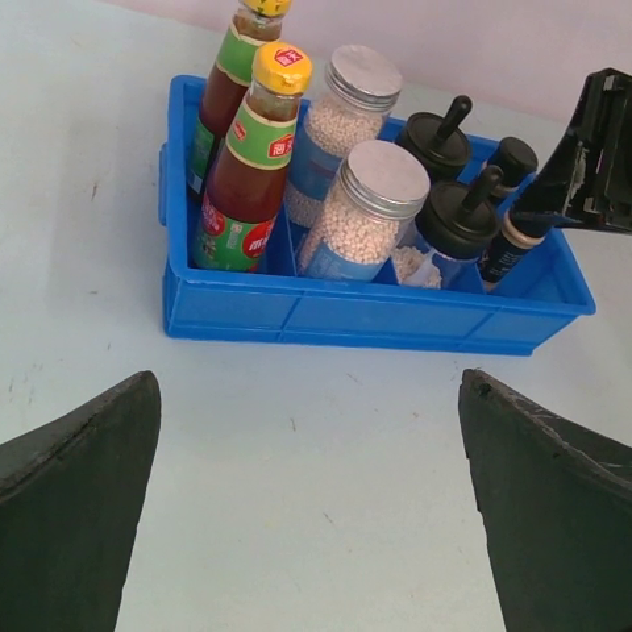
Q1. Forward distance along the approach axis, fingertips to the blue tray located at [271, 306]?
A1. 18 cm.

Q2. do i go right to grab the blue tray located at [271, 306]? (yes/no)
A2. No.

